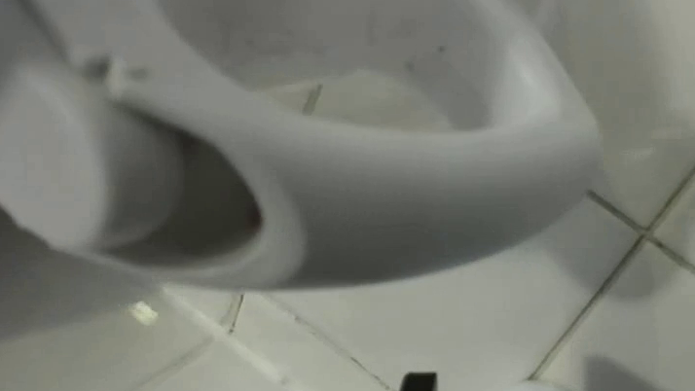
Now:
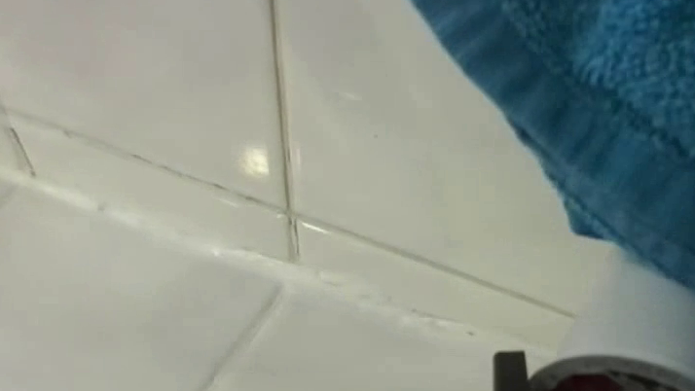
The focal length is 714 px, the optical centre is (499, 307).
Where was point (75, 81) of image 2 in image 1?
[343, 292]
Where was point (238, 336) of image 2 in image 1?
out of view
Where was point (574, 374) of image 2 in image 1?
moved
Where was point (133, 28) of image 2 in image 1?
[435, 286]
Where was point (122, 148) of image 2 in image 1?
[345, 350]
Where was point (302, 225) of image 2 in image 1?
out of view
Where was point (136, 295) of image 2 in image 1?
out of view
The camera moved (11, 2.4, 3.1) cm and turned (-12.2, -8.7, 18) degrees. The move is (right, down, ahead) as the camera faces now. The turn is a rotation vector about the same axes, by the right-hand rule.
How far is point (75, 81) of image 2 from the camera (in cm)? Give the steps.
Match in image 1: (343, 292)
Lens distortion: small
With the camera's turn undone = (343, 292) rotated by (12.2, 8.7, -18) degrees = (430, 174)
Parallax in x = 430 - 75 = 355 px
Pixels from centre = 430 - 499 = -69 px
Depth = (focal length * move right - pixels from centre * move ahead) / parallax = (714 * 11 - (-69) * 3.1) / 355 = (7854 - (-213.9)) / 355 = 8067.9 / 355 = 22.7 cm
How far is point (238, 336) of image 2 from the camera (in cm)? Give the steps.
Match in image 1: out of view, so can't triangulate
Estimated depth: about 23.7 cm
